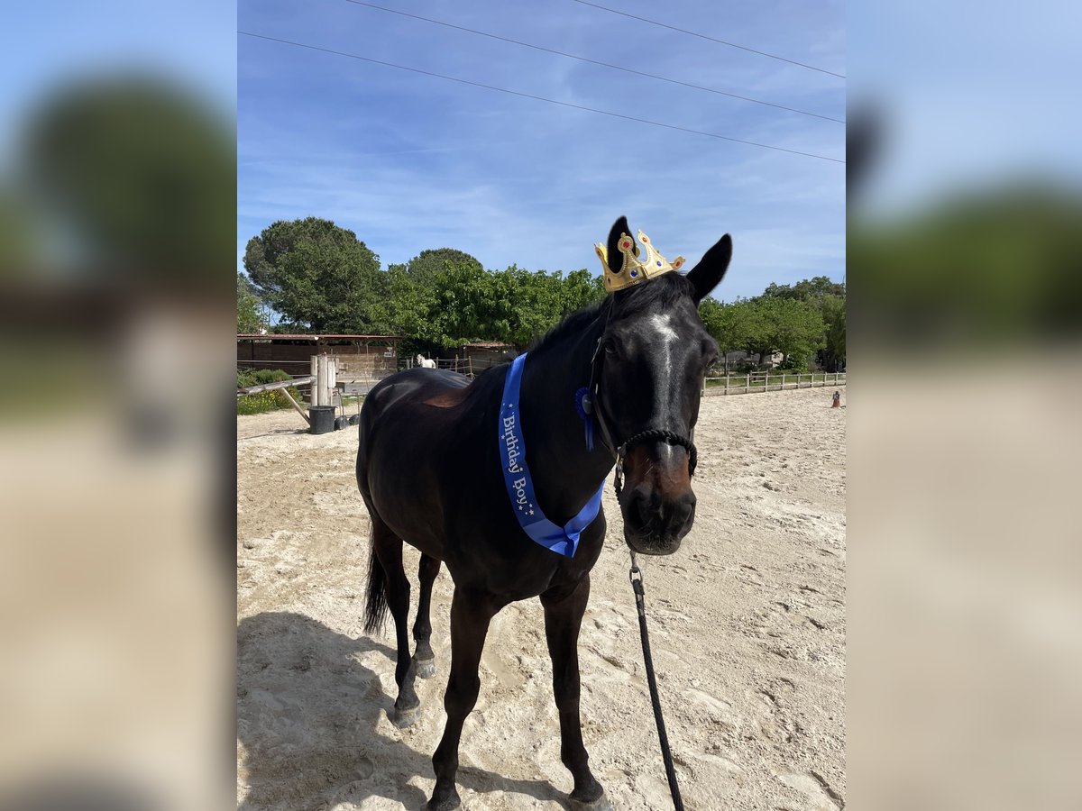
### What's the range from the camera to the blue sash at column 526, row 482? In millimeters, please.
1664 millimeters

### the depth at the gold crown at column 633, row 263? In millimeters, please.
1482 millimeters

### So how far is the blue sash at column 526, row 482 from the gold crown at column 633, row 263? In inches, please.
22.1 inches

